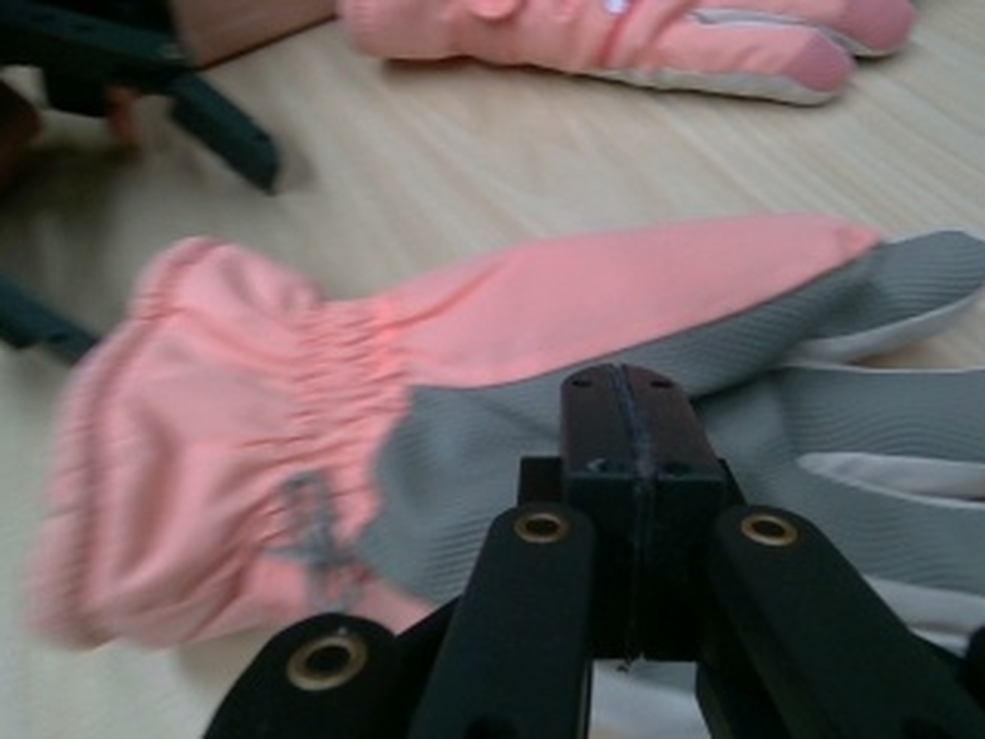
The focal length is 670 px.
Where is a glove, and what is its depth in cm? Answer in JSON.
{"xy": [771, 50], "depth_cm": 21.8}
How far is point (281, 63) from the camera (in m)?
0.287
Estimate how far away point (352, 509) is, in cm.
13.8
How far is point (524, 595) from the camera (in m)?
0.061
